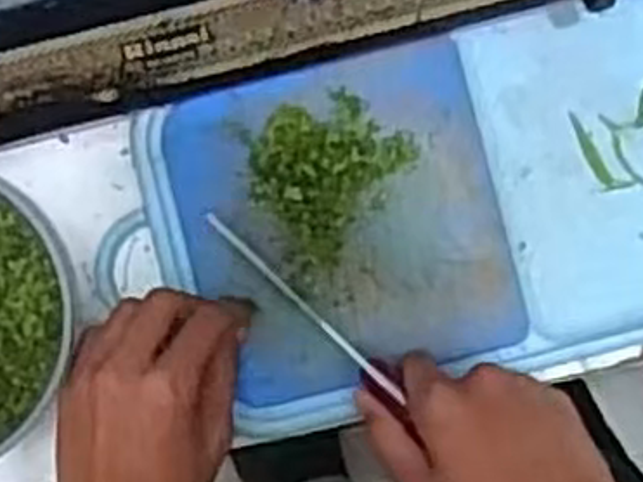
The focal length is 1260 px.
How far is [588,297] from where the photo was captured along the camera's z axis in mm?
687

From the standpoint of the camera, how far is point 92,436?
0.583 metres

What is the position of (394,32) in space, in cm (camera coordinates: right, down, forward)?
(3.8, -11.1, 67.3)

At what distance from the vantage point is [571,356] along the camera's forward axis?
27.03 inches

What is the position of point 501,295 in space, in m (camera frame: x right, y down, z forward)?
(0.095, 0.029, 0.670)

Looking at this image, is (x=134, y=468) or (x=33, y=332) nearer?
(x=134, y=468)

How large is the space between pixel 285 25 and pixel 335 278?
5.35 inches

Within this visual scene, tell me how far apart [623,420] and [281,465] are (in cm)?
40.3

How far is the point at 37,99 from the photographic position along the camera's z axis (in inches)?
24.63

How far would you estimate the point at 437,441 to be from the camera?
0.598 m

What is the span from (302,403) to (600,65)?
246mm

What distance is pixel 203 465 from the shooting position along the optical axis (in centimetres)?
59.2

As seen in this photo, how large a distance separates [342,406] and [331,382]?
0.014 metres

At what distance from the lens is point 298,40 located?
25.00 inches

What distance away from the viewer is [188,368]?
581mm

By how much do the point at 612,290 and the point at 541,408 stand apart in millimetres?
108

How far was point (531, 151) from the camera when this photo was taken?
0.693 meters

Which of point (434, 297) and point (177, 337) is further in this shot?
point (434, 297)

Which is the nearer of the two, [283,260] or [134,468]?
[134,468]

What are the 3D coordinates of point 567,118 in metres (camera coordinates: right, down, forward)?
(0.135, -0.067, 0.697)

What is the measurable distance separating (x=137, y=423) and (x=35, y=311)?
104mm
